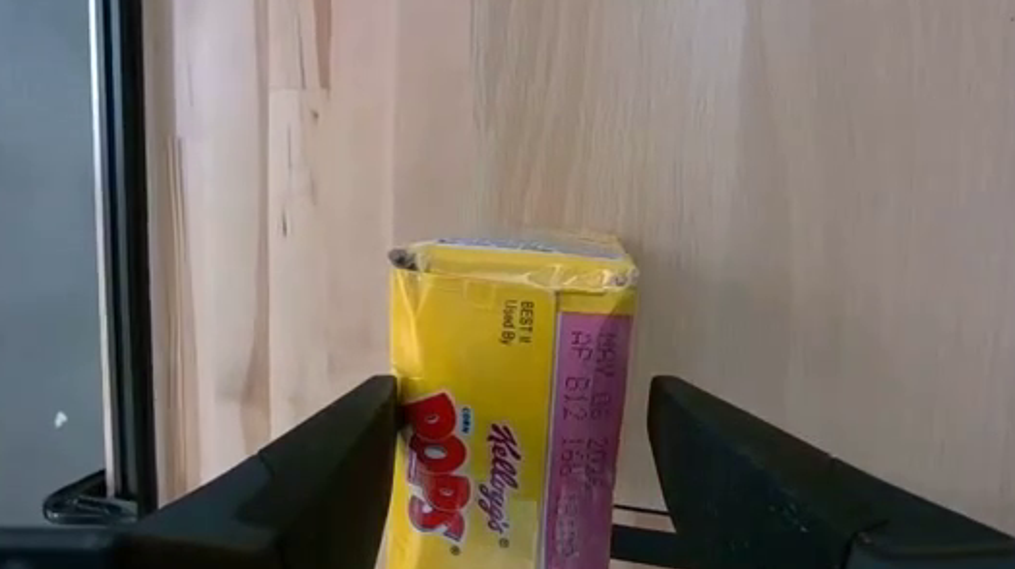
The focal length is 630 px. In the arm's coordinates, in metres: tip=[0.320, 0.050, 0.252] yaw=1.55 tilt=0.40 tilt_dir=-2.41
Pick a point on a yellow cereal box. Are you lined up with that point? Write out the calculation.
Yellow cereal box: at (491, 467)
Spot straight below the gripper: (532, 406)
Offset right in the picture ≈ -0.006 m
Offset up in the picture ≈ -0.009 m
Picture right, in the arm's axes = (cos(yaw), sin(yaw)) = (cos(1.55), sin(1.55)) = (0.021, 1.000)
Picture up, in the arm's axes = (-sin(yaw), cos(yaw)) = (-1.000, 0.021)
Move = offset right · picture right + offset up · picture up = -0.006 · (0.021, 1.000) + (-0.009) · (-1.000, 0.021) = (0.009, -0.006) m
Target = tip + move = (0.320, 0.050) + (0.009, -0.006) = (0.329, 0.044) m
Length of the move = √(0.009² + (-0.006)²) = 0.011 m
Lined up (within 0.02 m)? 0.011 < 0.02, so yes
